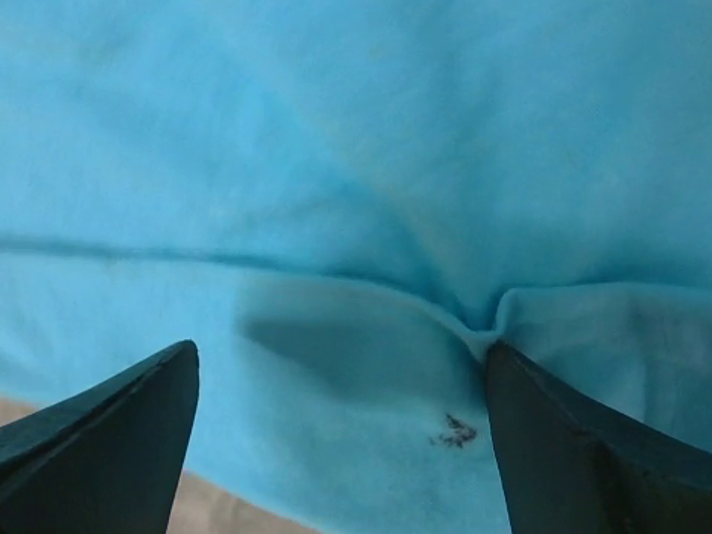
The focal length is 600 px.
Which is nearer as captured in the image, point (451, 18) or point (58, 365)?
point (451, 18)

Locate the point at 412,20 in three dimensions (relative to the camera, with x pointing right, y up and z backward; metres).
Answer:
(0.012, 0.053, -0.128)

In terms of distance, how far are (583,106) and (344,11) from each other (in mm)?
55

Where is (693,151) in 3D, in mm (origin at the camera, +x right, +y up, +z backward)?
(69, 24, -120)

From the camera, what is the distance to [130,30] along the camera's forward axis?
150mm

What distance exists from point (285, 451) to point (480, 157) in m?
0.105

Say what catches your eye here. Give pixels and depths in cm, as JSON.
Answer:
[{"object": "hem", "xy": [320, 424], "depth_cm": 17.1}]

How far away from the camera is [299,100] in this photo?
0.142 meters

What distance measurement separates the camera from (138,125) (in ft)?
0.524

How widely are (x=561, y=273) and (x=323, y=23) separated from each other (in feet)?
0.257

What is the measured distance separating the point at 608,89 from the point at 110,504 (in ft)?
0.401

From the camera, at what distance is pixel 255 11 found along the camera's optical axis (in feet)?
0.447

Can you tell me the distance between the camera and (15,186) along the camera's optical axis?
0.181m

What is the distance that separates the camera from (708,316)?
128 millimetres

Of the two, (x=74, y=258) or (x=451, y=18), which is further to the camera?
(x=74, y=258)

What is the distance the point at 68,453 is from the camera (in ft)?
0.275

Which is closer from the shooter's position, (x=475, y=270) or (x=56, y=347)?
(x=475, y=270)

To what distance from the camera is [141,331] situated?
0.600ft
